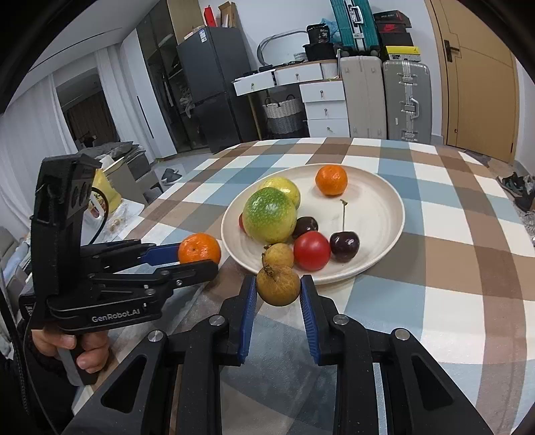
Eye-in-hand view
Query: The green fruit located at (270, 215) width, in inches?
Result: 1.8 in, roughly.
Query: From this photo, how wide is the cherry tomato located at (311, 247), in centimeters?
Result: 3.0 cm, roughly.
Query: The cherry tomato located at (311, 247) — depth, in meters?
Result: Depth: 0.161 m.
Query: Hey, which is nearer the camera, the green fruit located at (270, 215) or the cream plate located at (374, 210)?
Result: Closer: the green fruit
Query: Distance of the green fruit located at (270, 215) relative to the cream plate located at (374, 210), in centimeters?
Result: The distance is about 12.6 cm.
